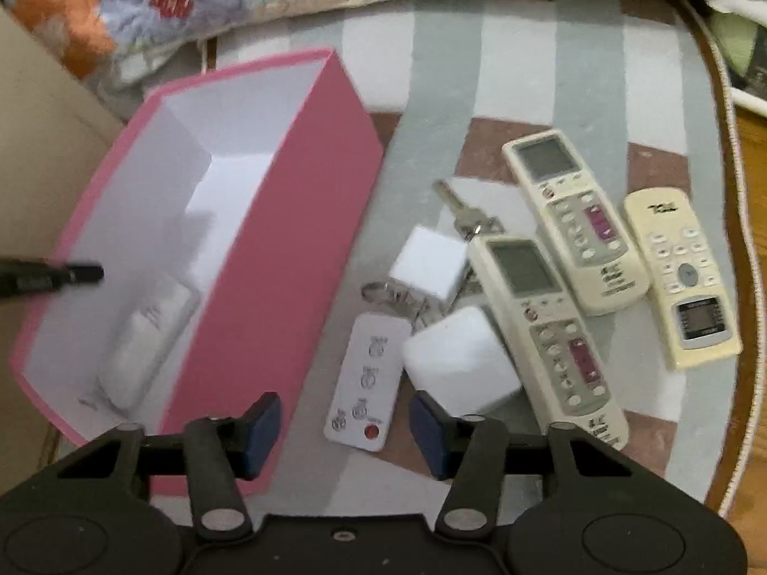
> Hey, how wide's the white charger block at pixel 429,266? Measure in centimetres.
Approximately 4.1 centimetres
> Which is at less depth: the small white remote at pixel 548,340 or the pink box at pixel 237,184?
The small white remote
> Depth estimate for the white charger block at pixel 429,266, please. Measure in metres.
Approximately 0.244 metres
